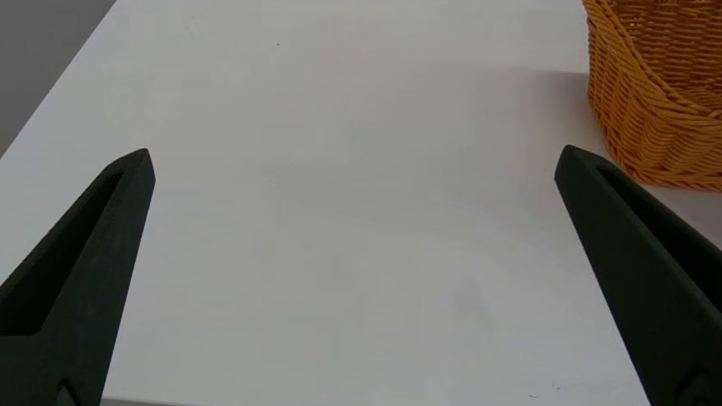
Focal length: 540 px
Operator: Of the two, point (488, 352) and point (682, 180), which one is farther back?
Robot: Farther: point (682, 180)
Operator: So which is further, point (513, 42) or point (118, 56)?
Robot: Point (513, 42), I'd say.
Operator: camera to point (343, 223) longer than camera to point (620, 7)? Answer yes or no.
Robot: no
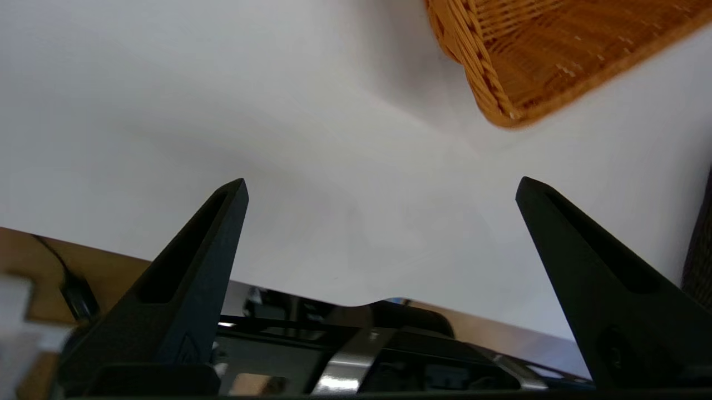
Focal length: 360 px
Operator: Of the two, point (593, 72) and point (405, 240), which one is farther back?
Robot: Farther: point (405, 240)
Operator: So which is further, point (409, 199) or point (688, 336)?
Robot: Point (409, 199), I'd say.
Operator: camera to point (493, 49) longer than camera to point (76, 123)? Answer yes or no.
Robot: yes
